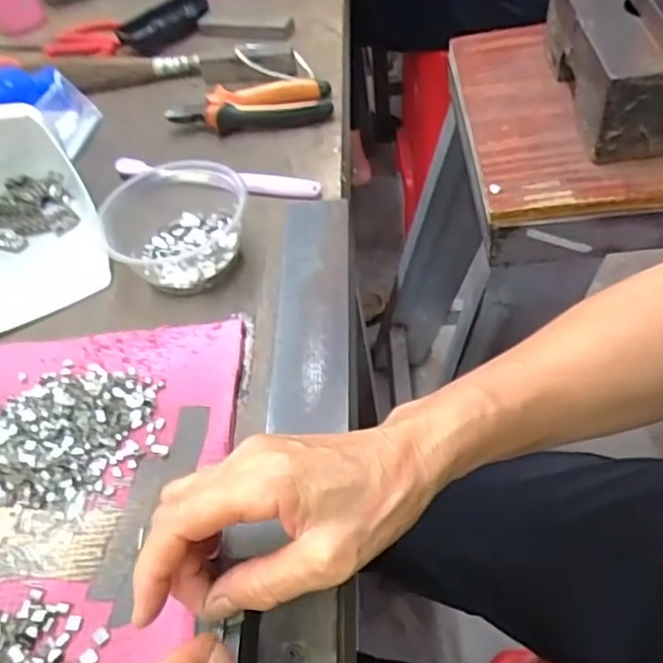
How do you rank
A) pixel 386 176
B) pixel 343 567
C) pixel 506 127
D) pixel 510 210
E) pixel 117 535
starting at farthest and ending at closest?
pixel 386 176 → pixel 506 127 → pixel 510 210 → pixel 117 535 → pixel 343 567

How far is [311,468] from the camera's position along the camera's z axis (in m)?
0.257

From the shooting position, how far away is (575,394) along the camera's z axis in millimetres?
307

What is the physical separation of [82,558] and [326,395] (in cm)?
16.0

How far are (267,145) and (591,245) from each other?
0.297m

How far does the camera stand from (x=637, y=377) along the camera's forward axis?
0.315 metres

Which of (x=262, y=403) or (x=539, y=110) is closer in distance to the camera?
(x=262, y=403)

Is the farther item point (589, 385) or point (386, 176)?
point (386, 176)

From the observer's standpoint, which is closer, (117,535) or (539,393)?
(539,393)

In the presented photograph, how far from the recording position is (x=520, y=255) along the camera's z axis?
1.802 feet

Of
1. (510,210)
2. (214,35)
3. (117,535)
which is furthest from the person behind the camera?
(214,35)

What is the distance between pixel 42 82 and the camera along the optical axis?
577 millimetres

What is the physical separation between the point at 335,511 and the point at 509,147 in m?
0.425

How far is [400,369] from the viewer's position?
1100 mm

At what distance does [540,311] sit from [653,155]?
0.550 feet

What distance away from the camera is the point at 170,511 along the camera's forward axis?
0.248 meters

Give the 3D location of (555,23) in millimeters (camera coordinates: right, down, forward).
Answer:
(216, -297, 603)

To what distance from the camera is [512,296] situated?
23.18 inches

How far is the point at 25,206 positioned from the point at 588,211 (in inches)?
18.56

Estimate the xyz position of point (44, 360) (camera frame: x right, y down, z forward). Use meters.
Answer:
(-0.194, 0.019, 0.421)

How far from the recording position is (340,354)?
0.399 metres

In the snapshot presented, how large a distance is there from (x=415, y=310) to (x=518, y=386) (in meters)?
0.740

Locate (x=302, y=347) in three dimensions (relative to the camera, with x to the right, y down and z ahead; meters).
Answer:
(-0.019, 0.011, 0.404)
